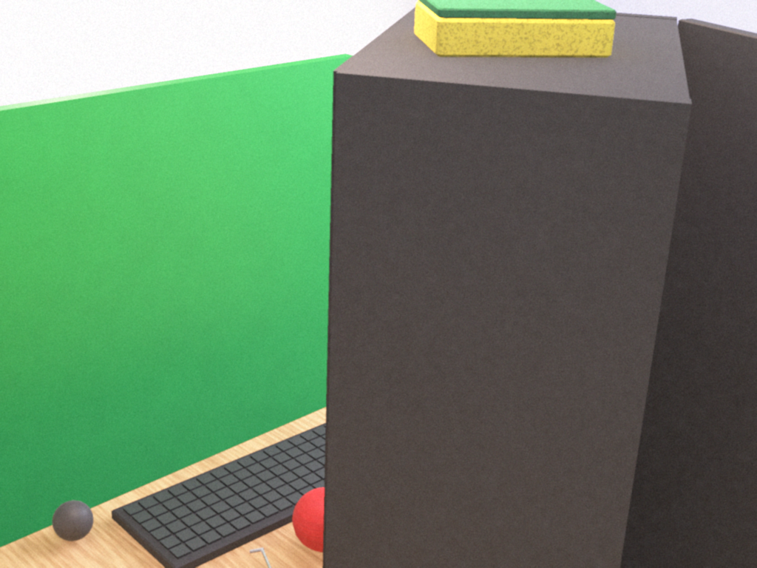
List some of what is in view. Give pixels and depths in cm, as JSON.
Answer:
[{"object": "keyboard", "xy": [227, 502], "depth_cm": 120.9}, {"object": "ball", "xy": [72, 521], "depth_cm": 113.9}]

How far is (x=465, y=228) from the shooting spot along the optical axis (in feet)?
2.071

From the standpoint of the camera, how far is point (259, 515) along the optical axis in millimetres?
1188

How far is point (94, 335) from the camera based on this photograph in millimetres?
1387

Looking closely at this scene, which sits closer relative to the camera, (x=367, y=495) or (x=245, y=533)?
(x=367, y=495)

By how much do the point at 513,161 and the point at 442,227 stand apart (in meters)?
0.058

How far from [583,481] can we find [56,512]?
674 mm

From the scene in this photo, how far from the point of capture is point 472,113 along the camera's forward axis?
0.604 m

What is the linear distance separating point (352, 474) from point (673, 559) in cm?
37.8

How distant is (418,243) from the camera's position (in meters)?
0.641

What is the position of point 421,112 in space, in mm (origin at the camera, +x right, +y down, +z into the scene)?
(24, -96, 611)

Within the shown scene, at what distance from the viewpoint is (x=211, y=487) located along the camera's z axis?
1.233 m

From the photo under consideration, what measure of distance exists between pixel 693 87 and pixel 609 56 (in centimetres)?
17.4

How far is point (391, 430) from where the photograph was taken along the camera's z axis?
0.695 m

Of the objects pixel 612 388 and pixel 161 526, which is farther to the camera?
pixel 161 526

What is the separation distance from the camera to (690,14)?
4.786m

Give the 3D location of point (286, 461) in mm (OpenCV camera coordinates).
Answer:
(-110, 211, 1292)
